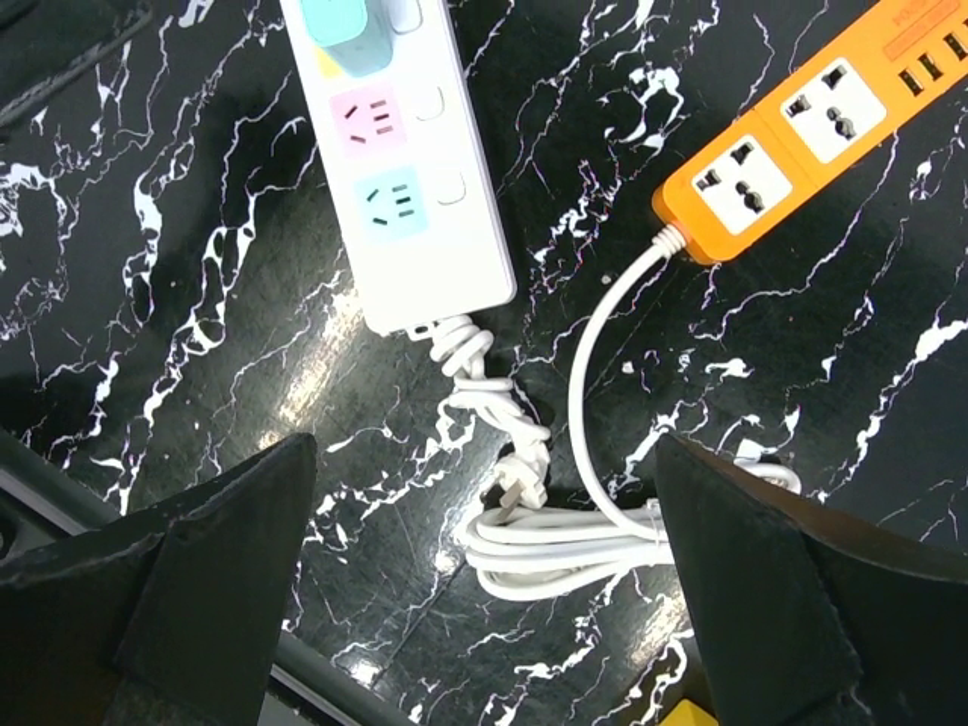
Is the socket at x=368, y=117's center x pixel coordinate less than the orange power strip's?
yes

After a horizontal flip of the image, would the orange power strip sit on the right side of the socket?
no

